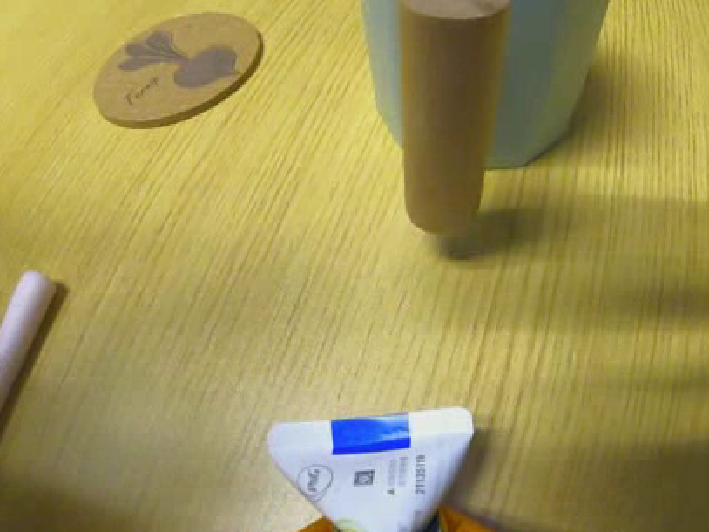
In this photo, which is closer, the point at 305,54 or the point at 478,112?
the point at 478,112

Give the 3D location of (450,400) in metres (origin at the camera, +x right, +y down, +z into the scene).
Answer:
(0.028, 0.045, 0.158)

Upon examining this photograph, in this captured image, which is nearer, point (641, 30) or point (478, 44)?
point (478, 44)

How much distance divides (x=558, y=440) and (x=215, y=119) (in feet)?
0.63

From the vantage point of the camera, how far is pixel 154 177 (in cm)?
21.4

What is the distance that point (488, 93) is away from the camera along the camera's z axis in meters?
0.12

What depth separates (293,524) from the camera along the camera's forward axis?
145 mm

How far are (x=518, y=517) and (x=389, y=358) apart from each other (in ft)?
0.22

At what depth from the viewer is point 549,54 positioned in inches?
5.79

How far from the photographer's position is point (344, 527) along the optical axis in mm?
113

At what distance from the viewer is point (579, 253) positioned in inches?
6.93

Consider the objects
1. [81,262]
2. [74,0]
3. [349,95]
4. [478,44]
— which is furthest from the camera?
[74,0]

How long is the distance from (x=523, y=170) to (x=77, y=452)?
7.61 inches

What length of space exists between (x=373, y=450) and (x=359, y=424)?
0.40 inches

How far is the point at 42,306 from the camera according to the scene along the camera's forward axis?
0.607 feet

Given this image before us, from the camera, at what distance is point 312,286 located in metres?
0.18

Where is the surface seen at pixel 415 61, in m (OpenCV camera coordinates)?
(0.012, -0.049, 0.110)

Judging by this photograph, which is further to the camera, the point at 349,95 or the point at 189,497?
the point at 349,95

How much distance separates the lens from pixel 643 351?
0.515 feet

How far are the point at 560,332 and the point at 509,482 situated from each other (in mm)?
55

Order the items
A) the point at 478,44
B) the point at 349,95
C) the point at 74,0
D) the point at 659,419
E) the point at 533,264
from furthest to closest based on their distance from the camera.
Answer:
the point at 74,0 > the point at 349,95 > the point at 533,264 > the point at 659,419 > the point at 478,44

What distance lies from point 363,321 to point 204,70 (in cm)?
15.6

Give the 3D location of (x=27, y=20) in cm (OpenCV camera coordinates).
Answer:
(-22.9, -19.5, 30.4)
